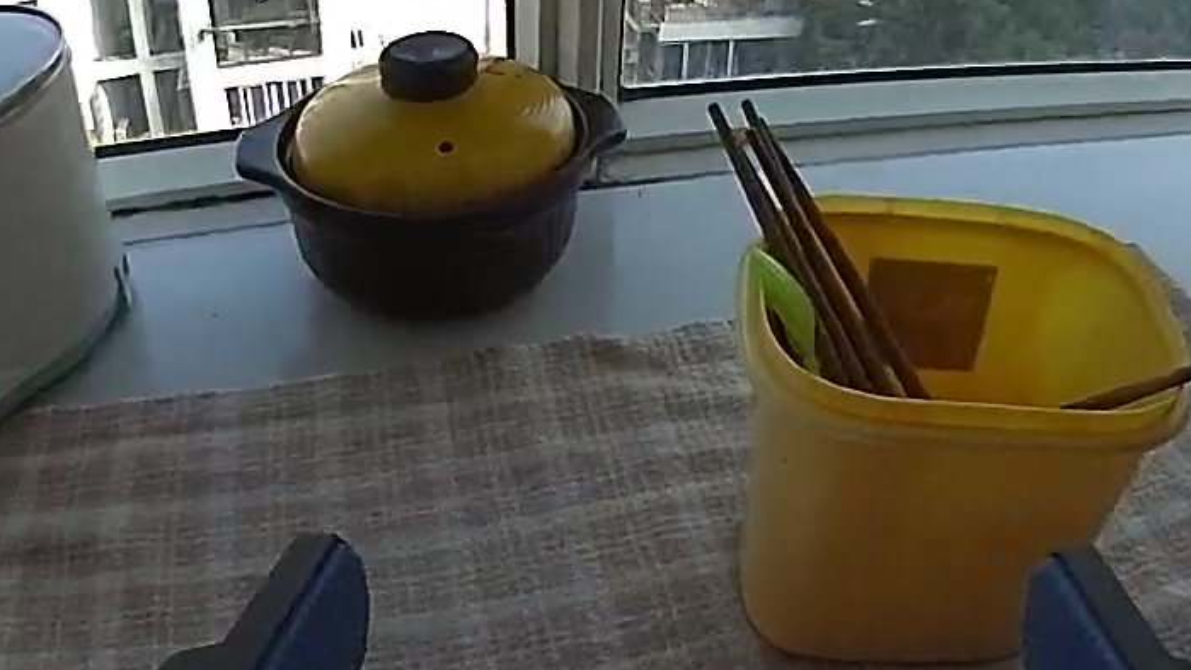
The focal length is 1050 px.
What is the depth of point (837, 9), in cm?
70.5
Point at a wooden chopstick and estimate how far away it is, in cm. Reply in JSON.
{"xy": [1156, 382], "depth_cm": 30.3}
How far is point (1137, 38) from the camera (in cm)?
80.8
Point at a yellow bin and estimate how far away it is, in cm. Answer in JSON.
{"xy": [900, 529], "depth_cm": 31.8}
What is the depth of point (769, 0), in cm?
68.6
